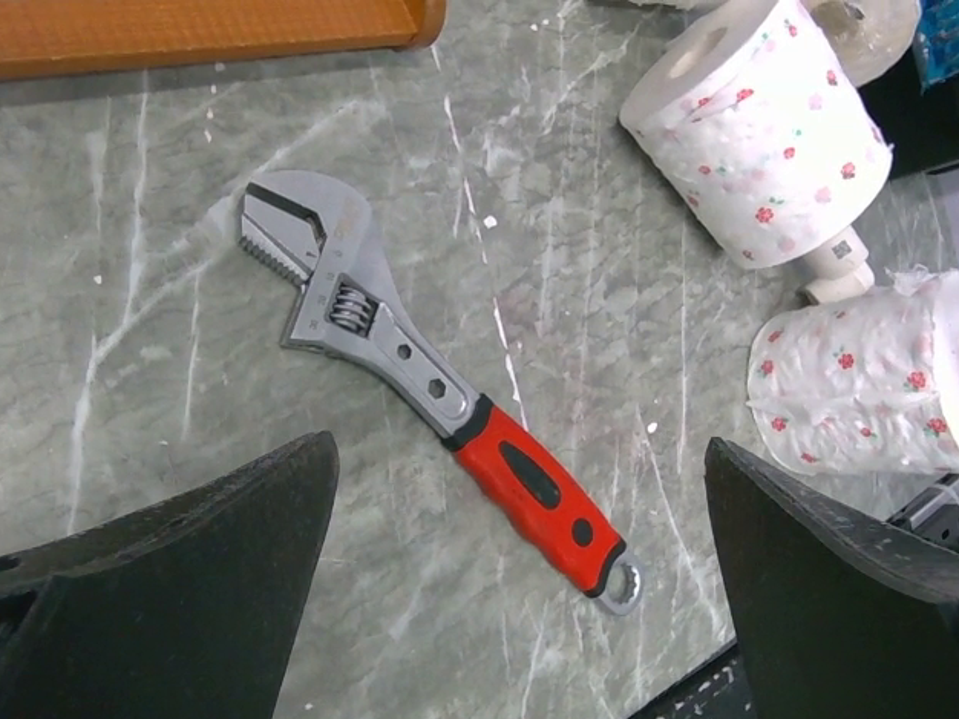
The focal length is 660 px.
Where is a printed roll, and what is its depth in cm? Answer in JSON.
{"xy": [878, 384], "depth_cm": 36.2}
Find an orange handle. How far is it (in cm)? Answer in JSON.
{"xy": [530, 486], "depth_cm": 29.3}
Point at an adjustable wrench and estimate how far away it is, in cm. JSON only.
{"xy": [310, 230], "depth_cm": 24.9}
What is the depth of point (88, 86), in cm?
22.4
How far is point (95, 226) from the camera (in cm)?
21.9
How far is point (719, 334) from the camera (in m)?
0.418
